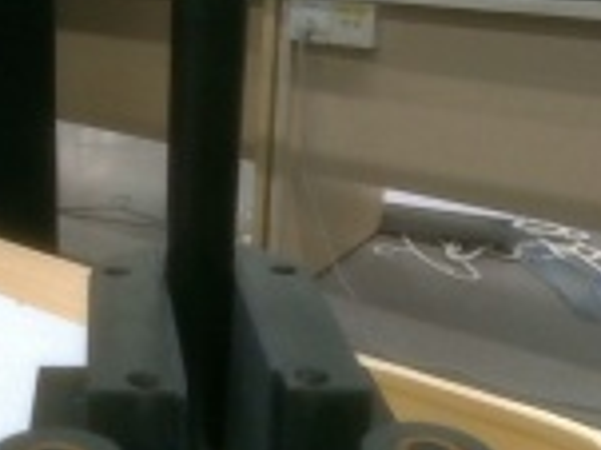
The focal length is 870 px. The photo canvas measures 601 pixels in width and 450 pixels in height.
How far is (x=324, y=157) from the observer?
1.68m

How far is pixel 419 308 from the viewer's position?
192.1cm

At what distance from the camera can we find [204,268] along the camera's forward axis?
79 millimetres

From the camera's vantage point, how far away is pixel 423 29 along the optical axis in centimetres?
149.9

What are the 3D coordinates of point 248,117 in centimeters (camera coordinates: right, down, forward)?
(-10.6, -20.7, 170.1)

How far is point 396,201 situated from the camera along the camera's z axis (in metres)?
2.18

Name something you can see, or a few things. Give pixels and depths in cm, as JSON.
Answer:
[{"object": "pen", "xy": [208, 25], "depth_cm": 7.6}]

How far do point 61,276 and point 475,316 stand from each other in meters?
1.45

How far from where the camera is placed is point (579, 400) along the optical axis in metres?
1.66

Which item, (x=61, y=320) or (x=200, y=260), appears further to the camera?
(x=61, y=320)

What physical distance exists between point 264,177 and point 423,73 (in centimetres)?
36.5

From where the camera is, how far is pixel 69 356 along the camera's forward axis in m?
0.44

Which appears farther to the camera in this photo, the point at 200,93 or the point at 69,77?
the point at 69,77

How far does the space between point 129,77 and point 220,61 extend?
1768 mm

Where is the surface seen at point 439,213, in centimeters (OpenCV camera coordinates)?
(31.5, -2.6, 217.2)

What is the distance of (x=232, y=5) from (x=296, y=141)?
1.61 metres

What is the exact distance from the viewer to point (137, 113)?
180.7cm

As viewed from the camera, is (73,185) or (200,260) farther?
(73,185)
